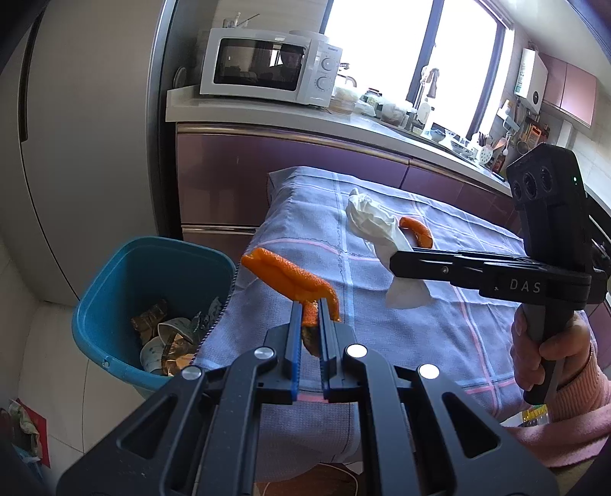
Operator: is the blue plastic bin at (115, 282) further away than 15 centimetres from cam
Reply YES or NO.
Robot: YES
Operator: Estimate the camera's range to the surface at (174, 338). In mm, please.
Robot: Depth: 303 millimetres.
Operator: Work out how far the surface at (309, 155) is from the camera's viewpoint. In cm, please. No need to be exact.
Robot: Roughly 63 centimetres.
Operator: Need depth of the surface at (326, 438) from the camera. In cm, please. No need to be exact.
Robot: Roughly 12 centimetres from the viewpoint.
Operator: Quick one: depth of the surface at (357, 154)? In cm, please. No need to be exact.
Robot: The depth is 66 centimetres.
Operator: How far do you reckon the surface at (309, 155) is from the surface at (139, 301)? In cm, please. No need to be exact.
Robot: Close to 56 centimetres.
